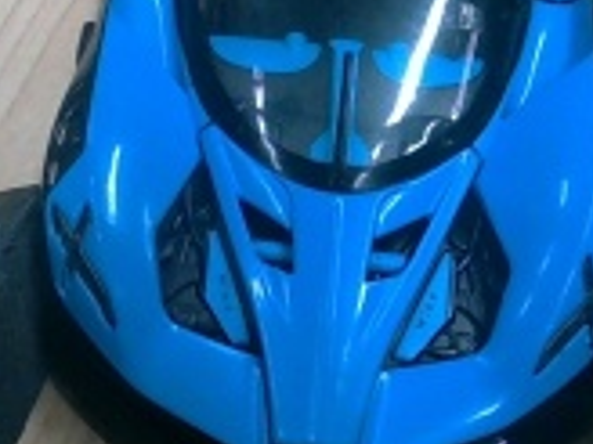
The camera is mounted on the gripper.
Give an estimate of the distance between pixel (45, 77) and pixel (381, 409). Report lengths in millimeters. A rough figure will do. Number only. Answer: 77
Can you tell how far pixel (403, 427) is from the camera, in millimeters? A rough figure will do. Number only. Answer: 75
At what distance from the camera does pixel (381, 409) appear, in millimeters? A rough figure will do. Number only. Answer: 75
